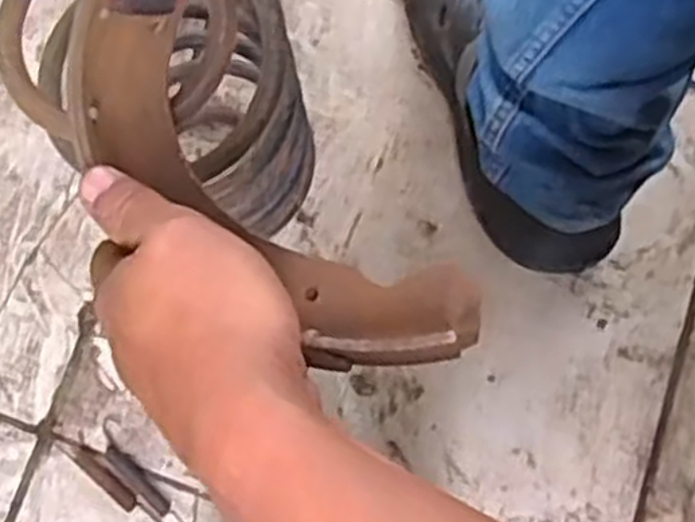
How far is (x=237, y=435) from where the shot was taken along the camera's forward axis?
284mm

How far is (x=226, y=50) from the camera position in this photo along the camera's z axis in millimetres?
411

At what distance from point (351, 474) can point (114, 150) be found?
0.564 ft

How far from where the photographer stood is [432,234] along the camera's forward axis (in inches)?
28.23

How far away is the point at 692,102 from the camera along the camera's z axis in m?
0.738

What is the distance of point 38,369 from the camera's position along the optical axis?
68.9 cm

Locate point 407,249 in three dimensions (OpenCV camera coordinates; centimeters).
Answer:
(4.3, -1.0, 71.4)

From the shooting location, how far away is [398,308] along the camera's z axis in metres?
0.351

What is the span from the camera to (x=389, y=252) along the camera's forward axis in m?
0.715

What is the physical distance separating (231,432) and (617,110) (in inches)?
14.10

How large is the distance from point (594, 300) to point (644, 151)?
0.489 feet

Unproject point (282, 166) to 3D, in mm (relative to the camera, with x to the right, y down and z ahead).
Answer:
(-40, -59, 583)

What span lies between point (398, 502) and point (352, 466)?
16 millimetres

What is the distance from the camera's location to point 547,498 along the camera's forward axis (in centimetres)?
69.7

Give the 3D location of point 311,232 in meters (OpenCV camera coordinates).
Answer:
(-0.028, -0.023, 0.718)

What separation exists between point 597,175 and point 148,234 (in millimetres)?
364

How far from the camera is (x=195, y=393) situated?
11.70 inches
